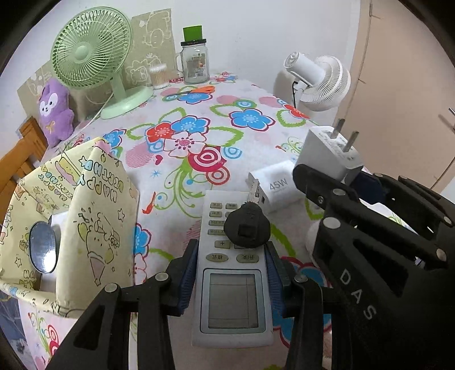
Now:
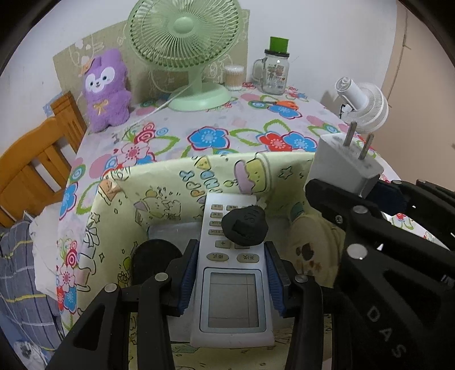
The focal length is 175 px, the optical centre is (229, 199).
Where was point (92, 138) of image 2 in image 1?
[48, 153]
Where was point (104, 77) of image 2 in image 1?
[51, 102]
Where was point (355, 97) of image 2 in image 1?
[308, 72]
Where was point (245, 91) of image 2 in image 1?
[170, 87]
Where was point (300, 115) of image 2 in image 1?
[209, 98]
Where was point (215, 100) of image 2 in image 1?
[134, 102]
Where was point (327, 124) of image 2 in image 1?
[241, 100]
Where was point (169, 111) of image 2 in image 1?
[100, 120]
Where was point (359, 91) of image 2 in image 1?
[313, 65]
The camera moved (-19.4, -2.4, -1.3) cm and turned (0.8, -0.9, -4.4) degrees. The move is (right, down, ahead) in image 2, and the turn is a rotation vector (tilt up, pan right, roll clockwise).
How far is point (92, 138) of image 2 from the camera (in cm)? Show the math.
Same point in image 1: (48, 153)
Lens distortion: too large to triangulate
Depth ≈ 32.9 cm
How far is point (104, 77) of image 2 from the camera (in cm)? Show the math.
Same point in image 1: (51, 102)
Lens distortion: too large to triangulate
Depth ≈ 26.0 cm
